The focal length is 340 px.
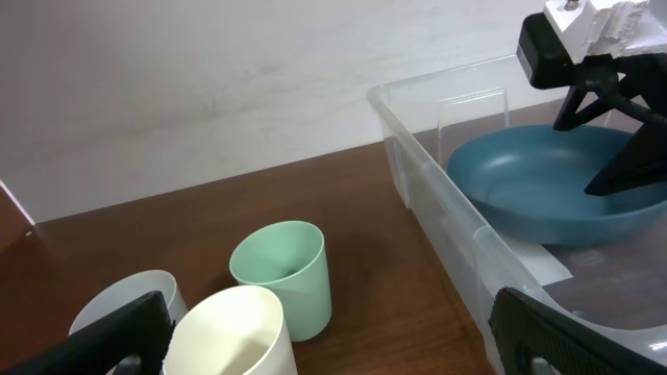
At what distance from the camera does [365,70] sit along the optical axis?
57.4 centimetres

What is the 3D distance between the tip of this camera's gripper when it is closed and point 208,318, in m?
0.178

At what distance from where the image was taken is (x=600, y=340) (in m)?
0.065

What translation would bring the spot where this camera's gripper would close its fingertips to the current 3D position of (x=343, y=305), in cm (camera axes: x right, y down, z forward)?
(1.0, 7.7, 22.5)

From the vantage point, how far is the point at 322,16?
1.740 feet

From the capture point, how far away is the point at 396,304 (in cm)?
30.8

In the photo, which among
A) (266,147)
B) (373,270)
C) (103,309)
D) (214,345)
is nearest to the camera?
(214,345)

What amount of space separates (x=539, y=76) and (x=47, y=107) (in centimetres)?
68.9

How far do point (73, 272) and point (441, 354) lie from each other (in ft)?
1.631

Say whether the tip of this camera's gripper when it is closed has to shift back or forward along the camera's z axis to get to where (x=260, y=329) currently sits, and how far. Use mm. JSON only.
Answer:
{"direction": "forward", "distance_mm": 159}

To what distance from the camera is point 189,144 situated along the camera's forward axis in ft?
1.964

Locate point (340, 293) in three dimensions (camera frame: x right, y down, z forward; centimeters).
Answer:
(0.6, 10.3, 33.4)

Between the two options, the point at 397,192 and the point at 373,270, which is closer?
the point at 373,270

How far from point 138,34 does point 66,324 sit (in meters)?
0.413

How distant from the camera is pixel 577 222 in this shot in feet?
0.893

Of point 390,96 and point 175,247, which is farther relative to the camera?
point 175,247

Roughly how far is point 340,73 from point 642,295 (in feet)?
1.565

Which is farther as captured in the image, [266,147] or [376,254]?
[266,147]

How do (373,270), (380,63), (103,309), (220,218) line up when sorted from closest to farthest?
(103,309), (373,270), (220,218), (380,63)

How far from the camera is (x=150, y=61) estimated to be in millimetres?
532

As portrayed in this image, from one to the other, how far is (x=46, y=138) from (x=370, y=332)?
2.058 feet

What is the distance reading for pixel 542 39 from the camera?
186 millimetres

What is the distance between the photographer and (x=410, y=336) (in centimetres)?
27.7

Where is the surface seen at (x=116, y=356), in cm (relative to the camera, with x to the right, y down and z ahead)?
(-4.7, 3.6, 7.3)

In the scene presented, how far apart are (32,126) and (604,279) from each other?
801 millimetres

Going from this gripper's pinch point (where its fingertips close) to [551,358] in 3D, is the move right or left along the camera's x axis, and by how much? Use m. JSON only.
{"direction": "right", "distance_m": 0.047}

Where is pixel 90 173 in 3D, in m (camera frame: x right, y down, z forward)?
(-0.440, -0.028, 0.605)
